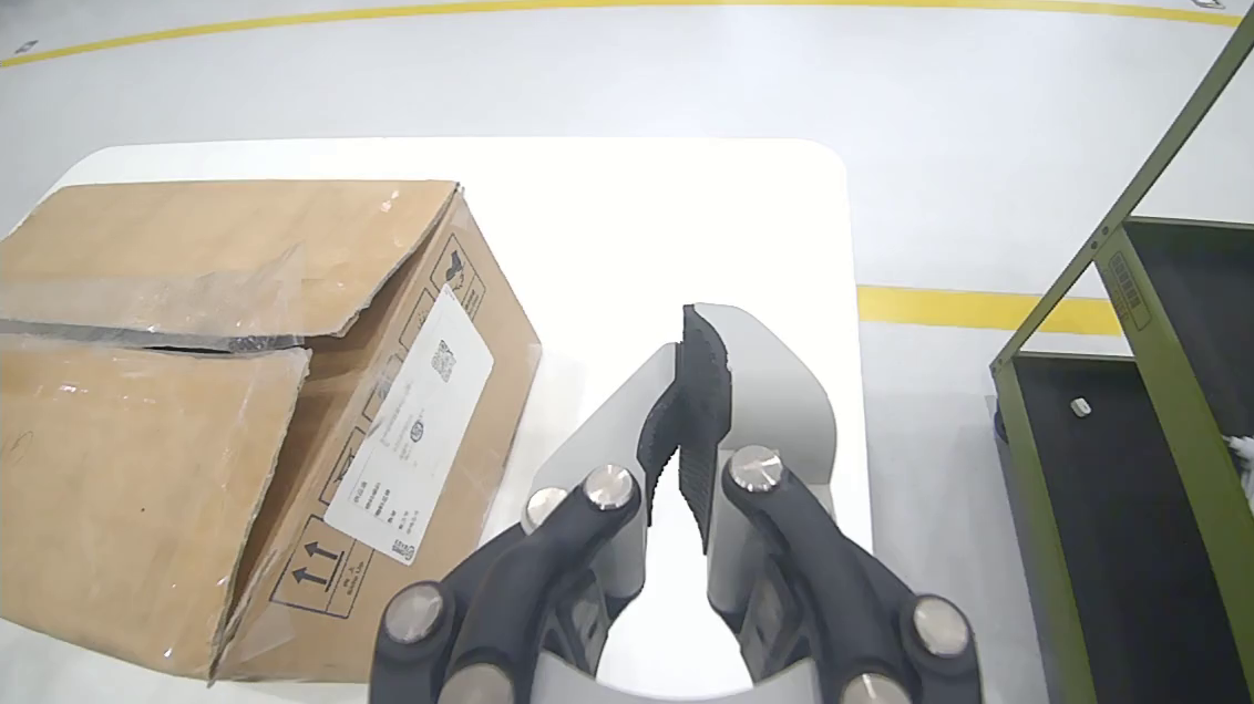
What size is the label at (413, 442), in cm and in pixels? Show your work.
Actual size ≈ 12.9 cm
Endpoints: (366, 542), (471, 322)
Size in pixels = √((471 − 366)² + (542 − 322)²) = 244 px
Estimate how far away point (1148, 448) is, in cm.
84.7
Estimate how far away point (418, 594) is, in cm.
7.3
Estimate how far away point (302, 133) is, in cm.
167.0
